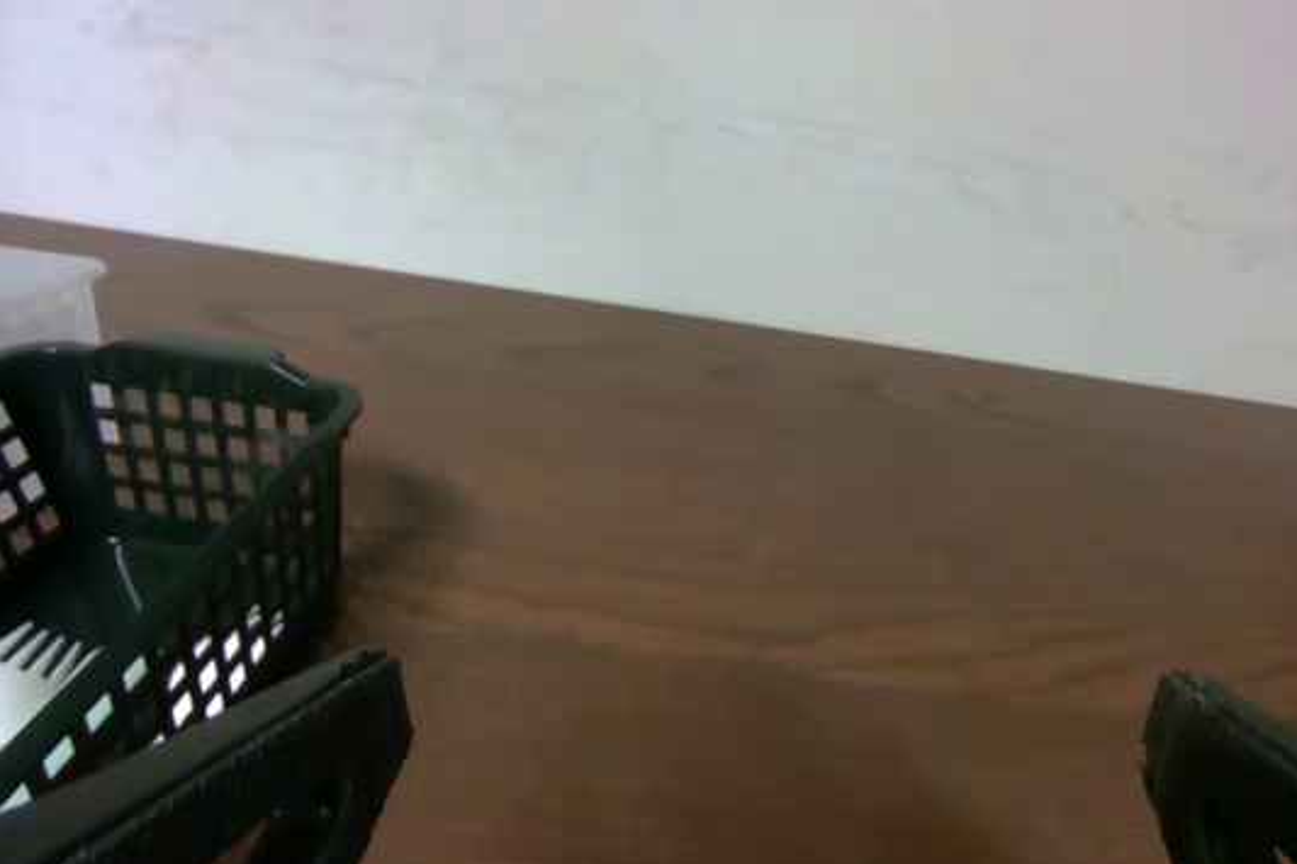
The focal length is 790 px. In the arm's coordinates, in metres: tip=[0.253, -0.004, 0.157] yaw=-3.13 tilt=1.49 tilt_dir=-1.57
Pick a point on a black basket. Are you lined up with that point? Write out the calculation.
Black basket: pixel (166, 526)
Where the gripper would land, going straight down: below the image
Gap right in the image ≈ -0.235 m
Gap up in the image ≈ 0.193 m
Image right, in the arm's axes = (cos(yaw), sin(yaw)) = (cos(-3.13), sin(-3.13)) = (-1.000, -0.012)
Image up, in the arm's axes = (-sin(yaw), cos(yaw)) = (0.012, -1.000)
Move = gap right × image right + gap up × image up = -0.235 × (-1.000, -0.012) + 0.193 × (0.012, -1.000) = (0.237, -0.190) m
New position = tip + move = (0.253, -0.004) + (0.237, -0.190) = (0.490, -0.194) m
Length of the move = √(0.237² + (-0.190)²) = 0.304 m
Lined up (within 0.02 m)? 0.304 ≥ 0.02, so no
